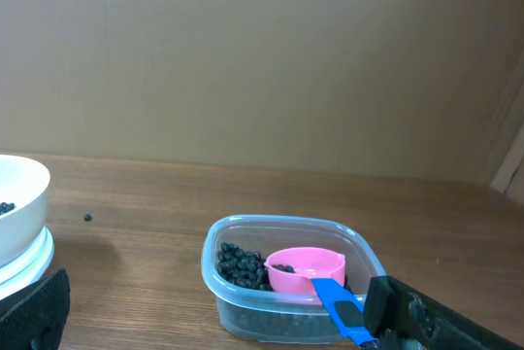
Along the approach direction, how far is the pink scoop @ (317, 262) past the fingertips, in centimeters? 18.8 cm ahead.
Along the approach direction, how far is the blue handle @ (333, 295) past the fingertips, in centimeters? 10.3 cm ahead.
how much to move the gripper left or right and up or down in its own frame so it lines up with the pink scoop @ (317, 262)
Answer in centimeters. The sideways and vertical offset from the gripper's axis to the pink scoop @ (317, 262) is 9.8 cm right and 14.8 cm down.
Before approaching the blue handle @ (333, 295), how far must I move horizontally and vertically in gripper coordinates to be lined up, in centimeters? It's 8.1 cm right and 10.6 cm down in the gripper's frame.
